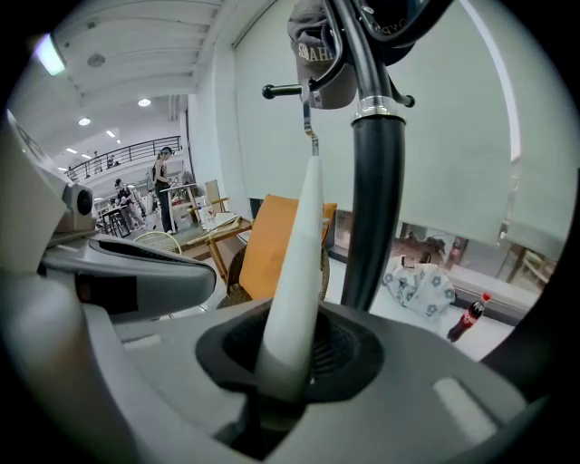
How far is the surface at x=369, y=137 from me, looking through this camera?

Around 9.5 centimetres.

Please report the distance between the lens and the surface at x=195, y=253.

Close to 190.8 centimetres.

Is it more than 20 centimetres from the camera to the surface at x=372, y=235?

nope

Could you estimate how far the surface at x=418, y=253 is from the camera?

Its depth is about 59.0 centimetres.

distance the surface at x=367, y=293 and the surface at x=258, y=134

Roughly 123.2 centimetres in a straight line.

